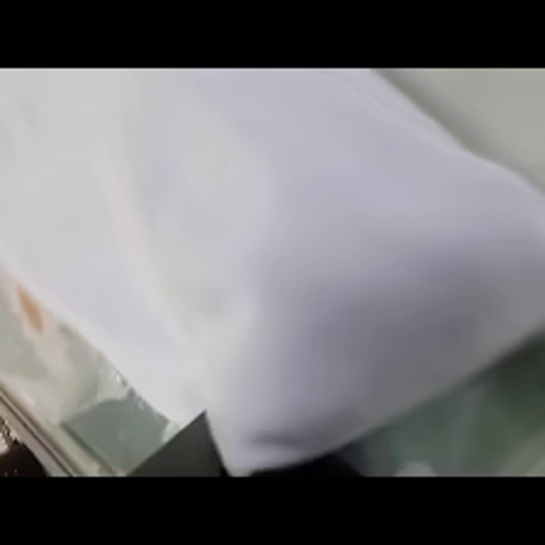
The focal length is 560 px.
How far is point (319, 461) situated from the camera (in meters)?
0.139

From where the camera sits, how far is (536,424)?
138mm

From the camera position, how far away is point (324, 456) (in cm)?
14.2

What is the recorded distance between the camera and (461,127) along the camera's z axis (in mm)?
121

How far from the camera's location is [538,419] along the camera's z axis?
0.450 ft

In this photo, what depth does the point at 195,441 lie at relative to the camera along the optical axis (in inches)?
5.96
